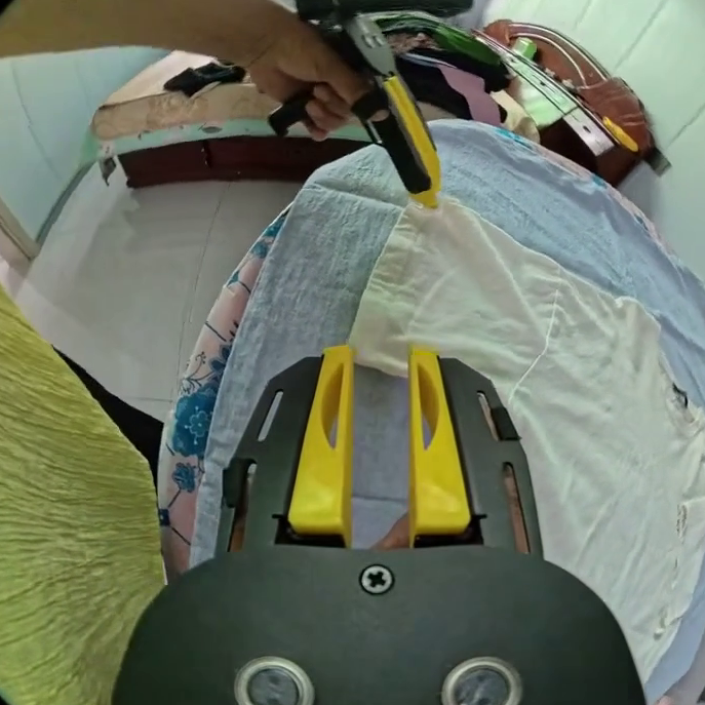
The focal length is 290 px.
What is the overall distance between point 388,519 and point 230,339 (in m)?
0.176

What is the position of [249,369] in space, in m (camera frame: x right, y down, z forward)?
(-0.075, 0.012, 0.205)

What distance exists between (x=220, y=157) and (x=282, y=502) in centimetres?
157.3

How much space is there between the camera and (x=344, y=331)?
0.750 feet

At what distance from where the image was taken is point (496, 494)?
61 millimetres

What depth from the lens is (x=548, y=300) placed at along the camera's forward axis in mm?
277

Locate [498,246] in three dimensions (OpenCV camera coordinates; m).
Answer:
(0.166, -0.124, 0.294)

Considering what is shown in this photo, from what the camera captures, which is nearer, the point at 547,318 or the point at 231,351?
the point at 231,351

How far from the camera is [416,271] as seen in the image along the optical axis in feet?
0.855

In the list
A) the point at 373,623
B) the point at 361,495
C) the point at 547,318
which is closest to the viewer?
the point at 373,623

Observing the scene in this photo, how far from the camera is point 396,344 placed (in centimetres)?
23.2

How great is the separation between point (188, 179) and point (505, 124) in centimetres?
157.6

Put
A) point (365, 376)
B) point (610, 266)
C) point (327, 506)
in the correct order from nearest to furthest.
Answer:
point (327, 506)
point (365, 376)
point (610, 266)

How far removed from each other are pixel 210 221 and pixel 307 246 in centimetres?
124.0

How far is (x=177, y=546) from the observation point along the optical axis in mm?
158

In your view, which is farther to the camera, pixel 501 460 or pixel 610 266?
pixel 610 266

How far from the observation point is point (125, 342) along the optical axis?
975mm

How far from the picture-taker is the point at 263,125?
3.140 feet

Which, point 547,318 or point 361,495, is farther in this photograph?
point 547,318

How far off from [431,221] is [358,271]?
0.112 m

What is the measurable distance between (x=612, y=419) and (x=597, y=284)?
19.9 cm

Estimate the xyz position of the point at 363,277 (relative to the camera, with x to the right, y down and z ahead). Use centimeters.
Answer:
(0.9, -6.6, 25.0)

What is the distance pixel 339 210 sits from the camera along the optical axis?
273mm
